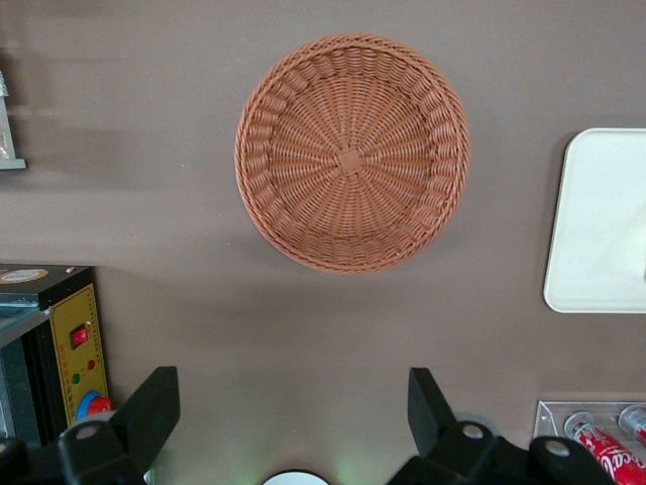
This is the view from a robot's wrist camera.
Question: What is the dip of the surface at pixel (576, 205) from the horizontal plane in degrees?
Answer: 0

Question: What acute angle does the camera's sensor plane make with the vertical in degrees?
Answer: 76

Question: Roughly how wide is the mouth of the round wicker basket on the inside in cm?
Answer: 27.3

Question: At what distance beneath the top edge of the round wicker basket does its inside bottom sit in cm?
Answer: 4.5

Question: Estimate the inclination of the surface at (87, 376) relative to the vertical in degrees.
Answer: 2

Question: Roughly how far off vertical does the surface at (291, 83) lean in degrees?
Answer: 37

